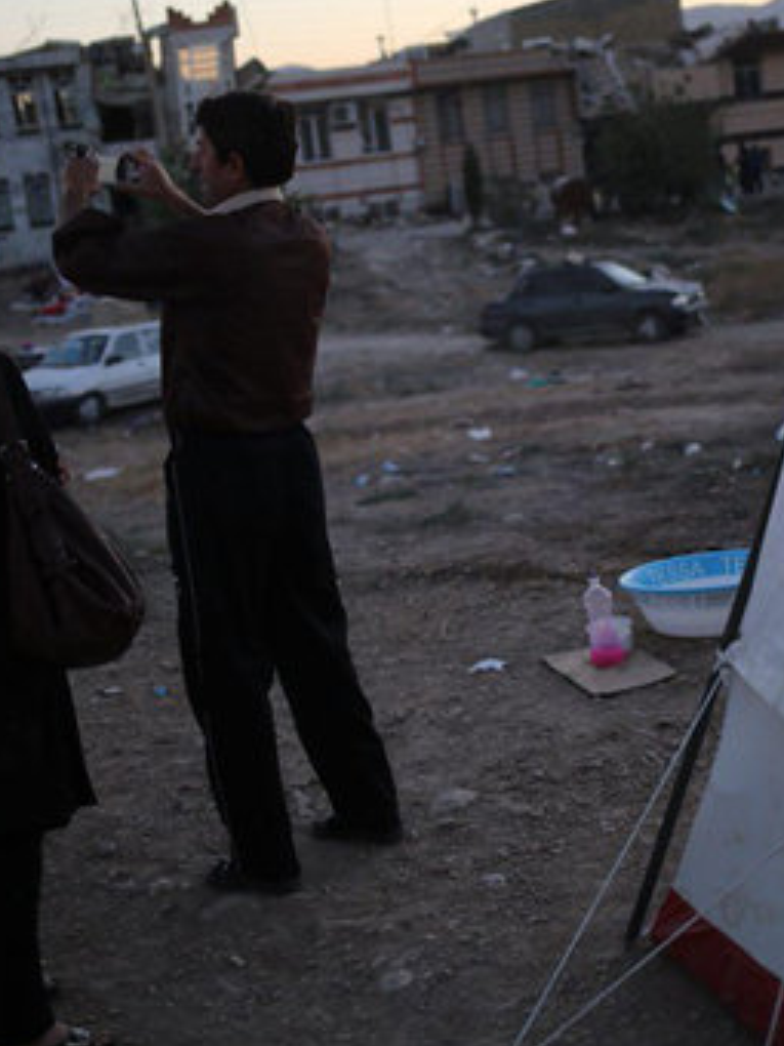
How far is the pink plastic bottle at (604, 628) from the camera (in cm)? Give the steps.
Edge pixels: (596, 575), (605, 669)
Real size ≈ 34.6 cm
Size in the image = sqrt((605 - 596)^2 + (669 - 575)^2) = 94 px
Focal length ≈ 1360 px
Depth = focal length * real size / size in the image = 1360 * 34.6 / 94 = 500.6 cm
